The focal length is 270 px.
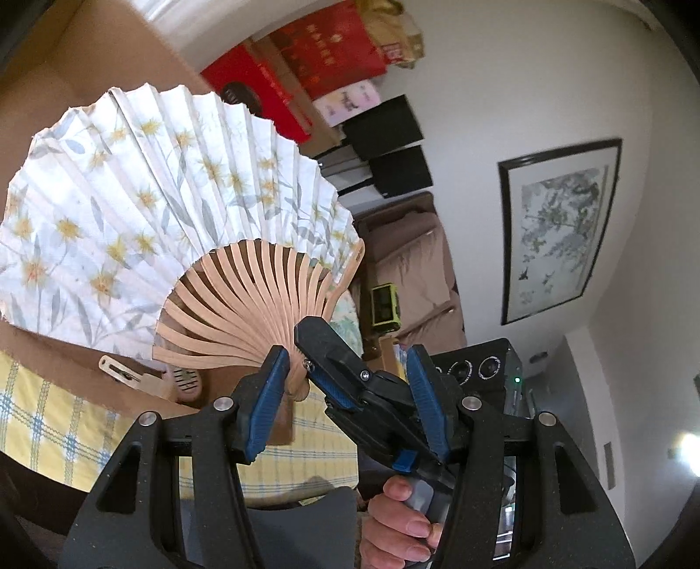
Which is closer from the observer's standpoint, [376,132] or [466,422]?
[466,422]

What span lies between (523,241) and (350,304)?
1.443 meters

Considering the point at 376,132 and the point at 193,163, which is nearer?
the point at 193,163

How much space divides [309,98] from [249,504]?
0.758m

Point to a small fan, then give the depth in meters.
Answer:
[175, 380], 0.172 meters

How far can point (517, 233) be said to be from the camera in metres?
1.409

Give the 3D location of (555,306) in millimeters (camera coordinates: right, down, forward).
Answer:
(2018, 228, 2025)

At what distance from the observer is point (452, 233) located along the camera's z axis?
1420 mm

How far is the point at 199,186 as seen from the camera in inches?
4.18

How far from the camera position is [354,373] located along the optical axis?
0.120 metres

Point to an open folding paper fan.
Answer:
(144, 228)

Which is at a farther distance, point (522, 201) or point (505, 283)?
point (505, 283)

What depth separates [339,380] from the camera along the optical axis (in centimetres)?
12.2

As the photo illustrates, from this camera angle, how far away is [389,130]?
72.1cm

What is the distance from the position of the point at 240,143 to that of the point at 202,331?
0.097 metres

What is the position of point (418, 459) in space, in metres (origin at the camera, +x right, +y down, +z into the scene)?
(0.045, 0.110, 0.138)

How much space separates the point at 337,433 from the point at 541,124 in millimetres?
1461

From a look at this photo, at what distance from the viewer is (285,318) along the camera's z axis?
0.127 m

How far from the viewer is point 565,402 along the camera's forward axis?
8.492 ft
